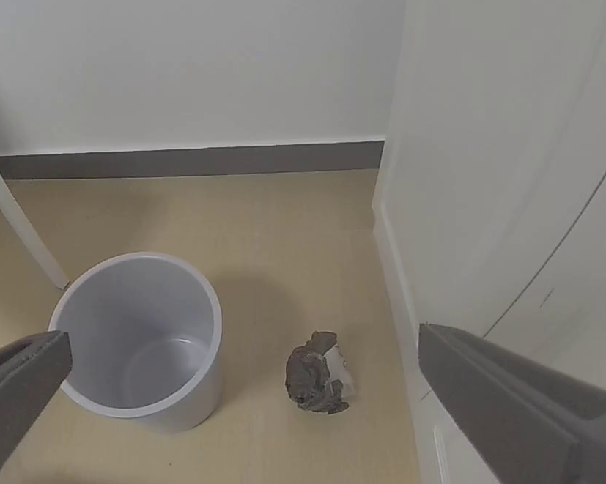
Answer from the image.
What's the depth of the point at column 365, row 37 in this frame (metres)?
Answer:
about 0.693 metres
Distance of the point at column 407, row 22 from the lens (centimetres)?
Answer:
about 46.7 centimetres
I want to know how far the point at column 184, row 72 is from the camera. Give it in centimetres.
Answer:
about 71.3 centimetres
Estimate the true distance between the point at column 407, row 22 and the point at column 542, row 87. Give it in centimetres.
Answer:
about 29.8 centimetres
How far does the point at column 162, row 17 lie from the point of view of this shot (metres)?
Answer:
about 0.610 metres
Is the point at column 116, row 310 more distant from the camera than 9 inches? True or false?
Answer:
true
